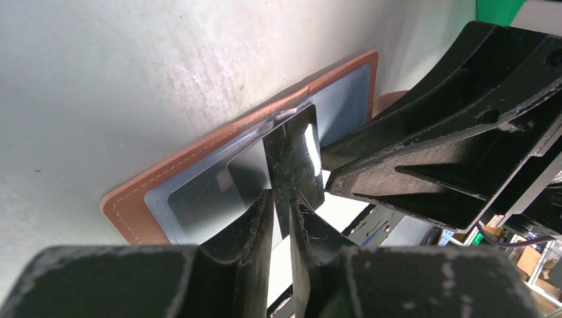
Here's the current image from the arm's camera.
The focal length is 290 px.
What distance is the spot at (431,42) from the camera at? (in millimetres) A rough figure will do. Number only.
Answer:
223
Between the spot at (101,208) and the spot at (356,173), what's closest to the camera?
Answer:
spot at (101,208)
What's the camera's distance to the spot at (189,77)? (in millimetres) A rough figure will do. Number only.
Answer:
99
Depth estimate for the spot at (185,257), please. (in millimetres) A rough figure will do. Number only.
Answer:
33
How far does the spot at (383,189) lie from the point of view of this shot? (in millimetres) A rough figure will do. Number only.
Answer:
157
depth from camera for the spot at (102,134)
(in millimetres) A rough figure will do. Number only.
Answer:
88
How far from the spot at (383,189) is the spot at (189,77)? (in millimetres) A rough figure will do. Number only.
Answer:
115
